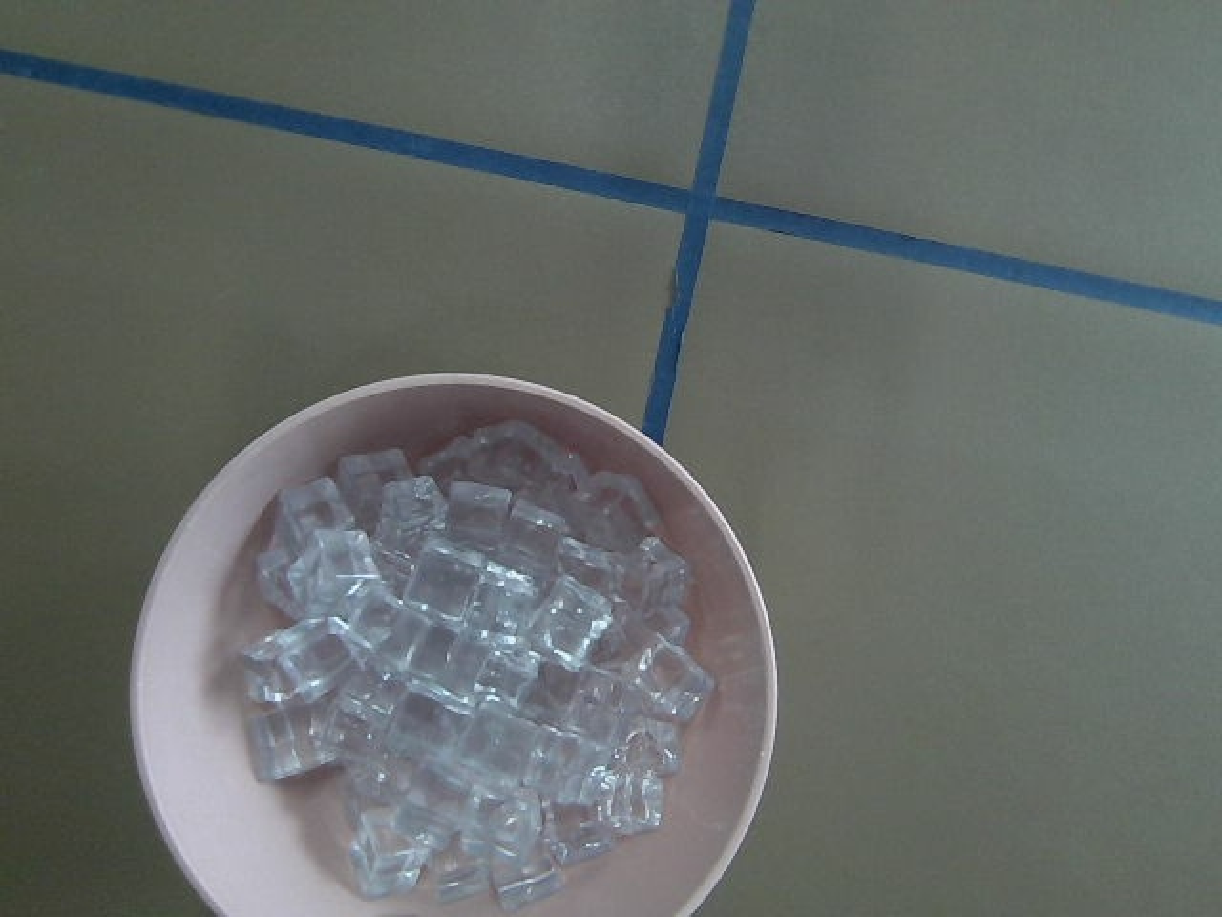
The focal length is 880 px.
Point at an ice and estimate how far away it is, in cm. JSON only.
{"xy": [363, 476], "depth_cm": 32.2}
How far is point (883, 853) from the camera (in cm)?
37.3
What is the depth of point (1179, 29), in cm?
38.1
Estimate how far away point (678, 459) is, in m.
0.375
